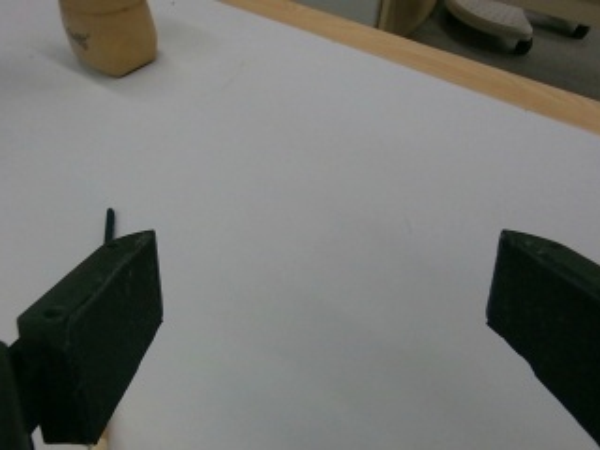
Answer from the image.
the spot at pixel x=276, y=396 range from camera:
201 mm
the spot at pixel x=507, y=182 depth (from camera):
306 mm
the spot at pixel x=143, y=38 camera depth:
366 mm
